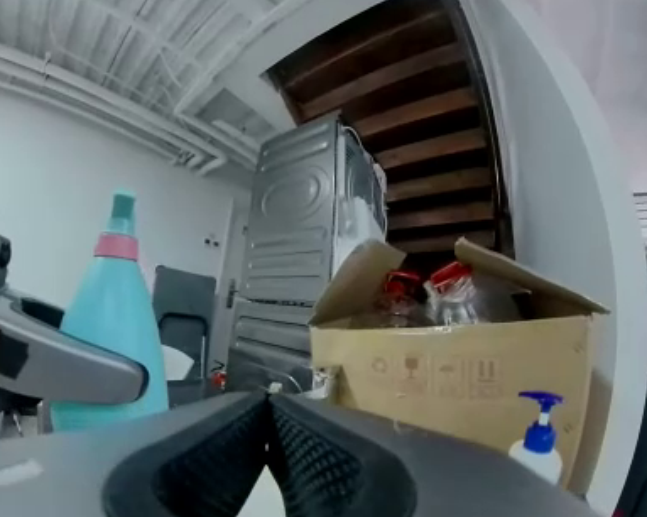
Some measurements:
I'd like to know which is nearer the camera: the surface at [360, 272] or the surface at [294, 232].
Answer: Looking at the surface at [360, 272] and the surface at [294, 232], what sits nearer the lens is the surface at [360, 272].
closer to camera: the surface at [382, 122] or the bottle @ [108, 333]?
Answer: Comparing the surface at [382, 122] and the bottle @ [108, 333], the smaller distance from the camera belongs to the bottle @ [108, 333].
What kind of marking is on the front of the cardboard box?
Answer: A row of faint printed symbols
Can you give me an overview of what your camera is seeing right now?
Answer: I'm looking up from a low angle at a room with white walls, pipes along the white ceiling and an opening showing wooden slats. An open cardboard box holding clear items with red tops is on the right, next to a white pump bottle with a blue top, and a teal bottle with a pink collar is on the left. Tall grey metal equipment stands behind them, and the dark textured pads of my gripper are at the bottom.
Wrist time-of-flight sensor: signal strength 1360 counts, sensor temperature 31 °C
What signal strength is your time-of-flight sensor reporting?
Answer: 1360 counts
